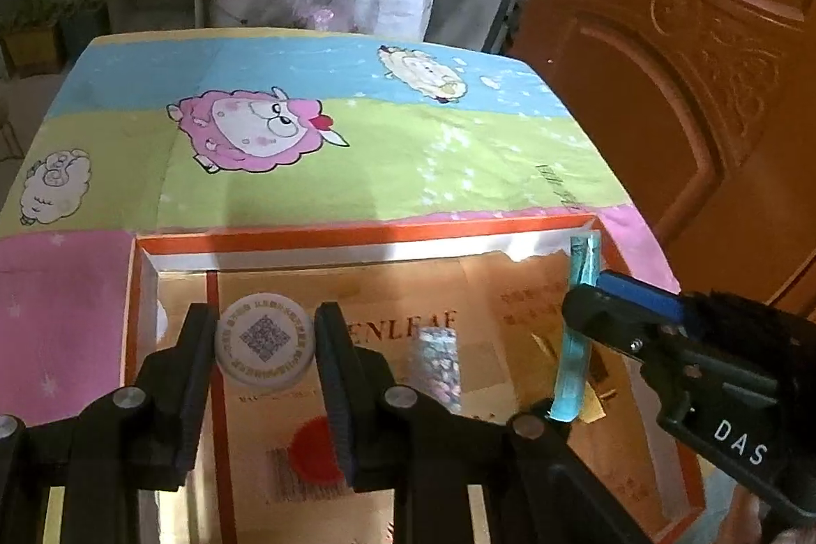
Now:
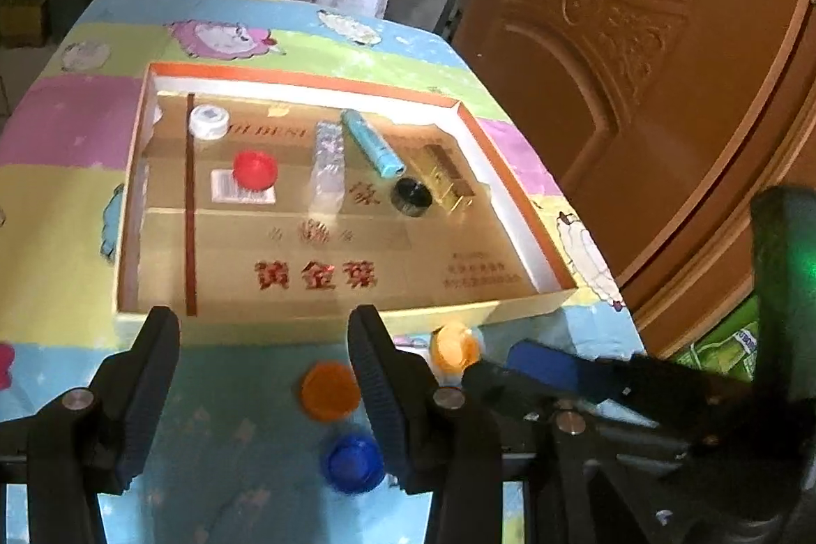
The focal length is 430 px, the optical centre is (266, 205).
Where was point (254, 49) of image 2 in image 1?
[301, 141]
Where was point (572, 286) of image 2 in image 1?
[701, 506]
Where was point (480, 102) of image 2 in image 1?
[596, 177]
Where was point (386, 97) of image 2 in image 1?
[501, 233]
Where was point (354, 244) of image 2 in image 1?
hidden
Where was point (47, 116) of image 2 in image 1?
[1, 328]
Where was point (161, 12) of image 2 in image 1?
[163, 80]
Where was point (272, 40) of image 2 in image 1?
[326, 119]
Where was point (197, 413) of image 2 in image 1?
out of view
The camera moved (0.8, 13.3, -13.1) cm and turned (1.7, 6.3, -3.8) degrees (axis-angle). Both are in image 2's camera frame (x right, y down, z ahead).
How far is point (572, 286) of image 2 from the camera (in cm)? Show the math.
In image 1: (701, 506)
Lens distortion: too large to triangulate
Depth by eye ~ 24.5 cm
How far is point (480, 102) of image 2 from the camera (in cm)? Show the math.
In image 1: (596, 177)
Lens distortion: too large to triangulate
Depth by eye ~ 48.6 cm
